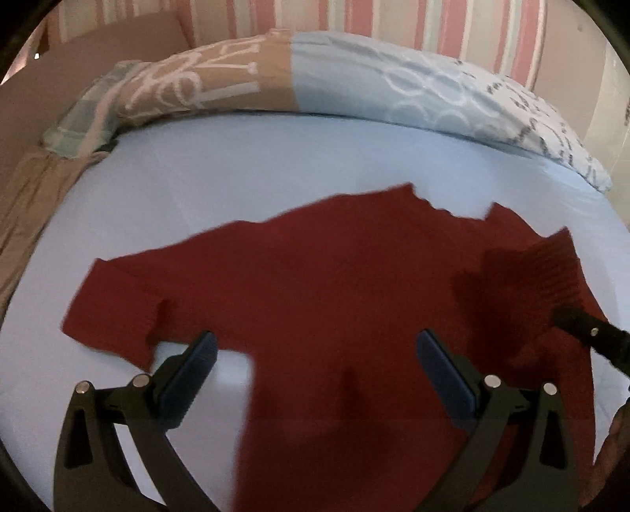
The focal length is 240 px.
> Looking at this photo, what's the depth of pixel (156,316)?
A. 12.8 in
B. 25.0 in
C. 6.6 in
C
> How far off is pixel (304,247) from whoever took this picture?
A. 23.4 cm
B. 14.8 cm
A
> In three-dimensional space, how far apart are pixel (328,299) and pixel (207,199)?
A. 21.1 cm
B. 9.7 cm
A
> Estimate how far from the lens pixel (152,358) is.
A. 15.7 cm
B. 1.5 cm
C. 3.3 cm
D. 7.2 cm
A
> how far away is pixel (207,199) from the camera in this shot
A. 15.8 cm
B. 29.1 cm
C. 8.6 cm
B
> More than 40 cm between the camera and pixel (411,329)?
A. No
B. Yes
A
